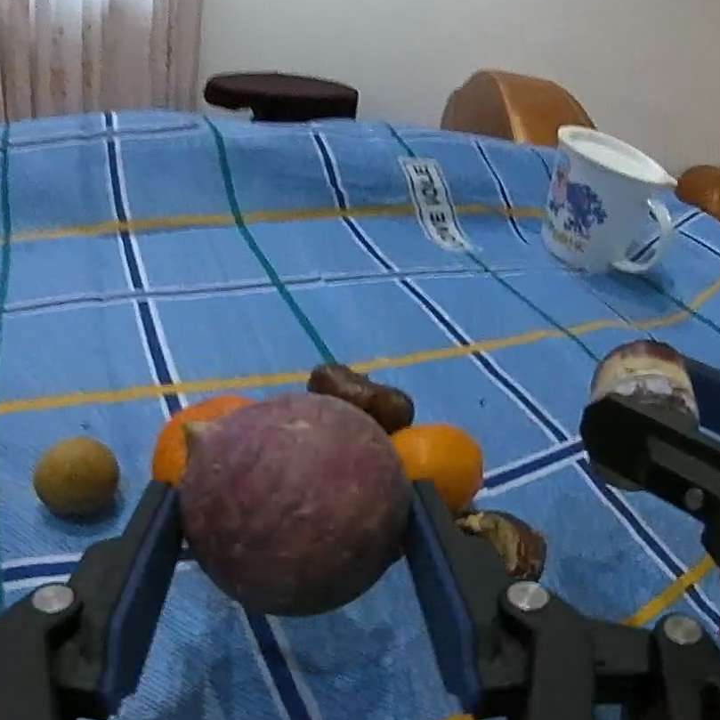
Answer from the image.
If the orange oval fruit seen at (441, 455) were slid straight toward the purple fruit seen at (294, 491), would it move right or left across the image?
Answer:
Left
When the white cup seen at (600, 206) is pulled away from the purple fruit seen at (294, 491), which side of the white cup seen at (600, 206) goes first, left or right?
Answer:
Right
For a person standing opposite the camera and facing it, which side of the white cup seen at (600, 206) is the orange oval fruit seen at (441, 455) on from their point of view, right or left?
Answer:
Right
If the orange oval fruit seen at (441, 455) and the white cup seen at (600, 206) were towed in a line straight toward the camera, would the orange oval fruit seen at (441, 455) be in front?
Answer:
Yes
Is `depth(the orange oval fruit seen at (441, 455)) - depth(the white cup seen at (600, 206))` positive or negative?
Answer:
Negative
